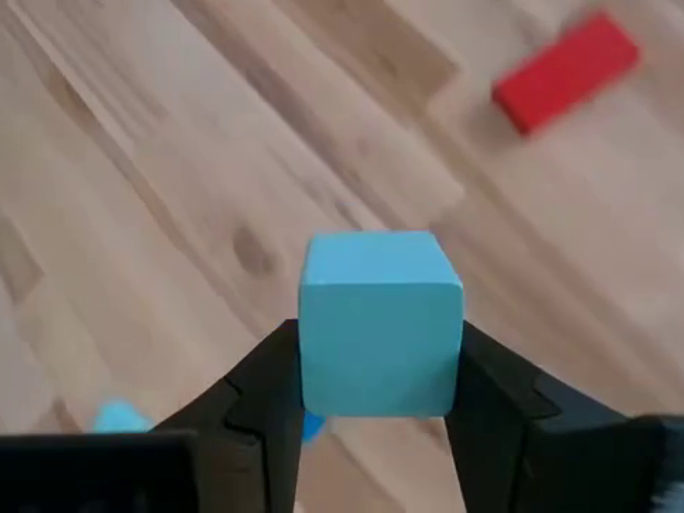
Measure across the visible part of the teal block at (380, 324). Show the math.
Physical size ≈ 3.0 cm
Opposite edges: (299, 324), (462, 324)
Size in the image = 462 − 299 = 163 px
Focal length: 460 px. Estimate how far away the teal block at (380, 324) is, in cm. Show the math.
Distance = focal length × physical size / size in the image = 460 × 3.0 / 163 = 8.5 cm
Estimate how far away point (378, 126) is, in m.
0.257
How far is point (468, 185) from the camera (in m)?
0.240
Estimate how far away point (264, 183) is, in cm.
27.1
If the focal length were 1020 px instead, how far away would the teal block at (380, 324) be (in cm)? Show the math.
Distance = focal length × physical size / size in the image = 1020 × 3.0 / 163 = 18.8 cm
